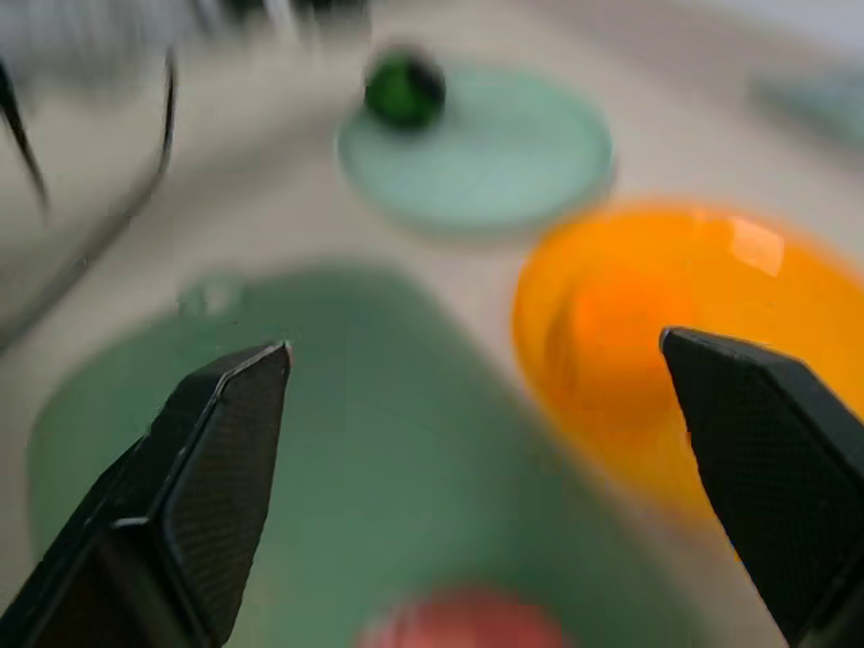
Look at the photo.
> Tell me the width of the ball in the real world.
about 2.4in
